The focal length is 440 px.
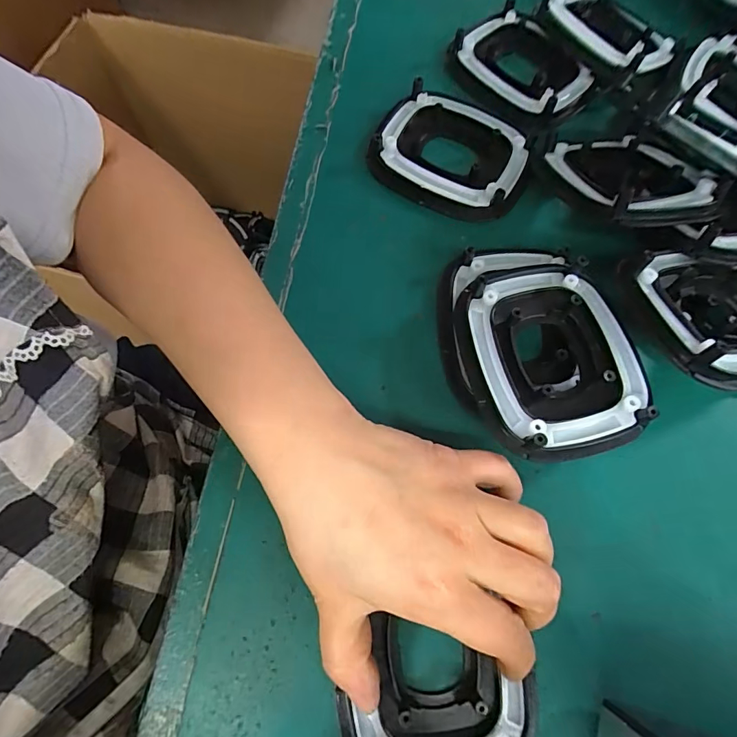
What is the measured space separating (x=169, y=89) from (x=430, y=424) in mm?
997

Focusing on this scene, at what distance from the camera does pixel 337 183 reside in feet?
1.01

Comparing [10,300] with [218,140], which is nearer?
[10,300]

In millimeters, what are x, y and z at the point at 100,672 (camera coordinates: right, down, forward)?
(-178, 201, 292)

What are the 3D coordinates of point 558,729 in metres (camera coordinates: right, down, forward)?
(0.090, 0.171, 0.209)

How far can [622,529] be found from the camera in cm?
24.0

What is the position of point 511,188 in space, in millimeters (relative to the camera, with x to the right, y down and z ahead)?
(97, -122, 299)

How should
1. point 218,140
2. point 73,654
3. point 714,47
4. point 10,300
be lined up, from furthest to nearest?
1. point 218,140
2. point 714,47
3. point 73,654
4. point 10,300

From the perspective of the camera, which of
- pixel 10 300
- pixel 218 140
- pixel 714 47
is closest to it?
pixel 10 300

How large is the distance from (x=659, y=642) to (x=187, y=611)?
23.5cm

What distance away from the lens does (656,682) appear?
211 mm

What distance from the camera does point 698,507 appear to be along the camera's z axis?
0.24 meters

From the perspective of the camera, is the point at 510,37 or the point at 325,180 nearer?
the point at 325,180

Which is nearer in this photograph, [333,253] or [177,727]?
[177,727]

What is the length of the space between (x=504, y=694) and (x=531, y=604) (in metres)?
0.06

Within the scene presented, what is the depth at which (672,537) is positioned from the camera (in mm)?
239

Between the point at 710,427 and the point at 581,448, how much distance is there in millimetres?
101

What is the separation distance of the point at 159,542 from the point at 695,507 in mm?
349

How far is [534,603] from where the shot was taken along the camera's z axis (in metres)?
0.18

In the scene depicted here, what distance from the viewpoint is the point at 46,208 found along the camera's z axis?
0.22 m

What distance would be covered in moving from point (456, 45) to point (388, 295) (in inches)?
8.71

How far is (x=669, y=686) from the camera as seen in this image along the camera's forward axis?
209mm

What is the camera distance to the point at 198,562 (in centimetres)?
22.7
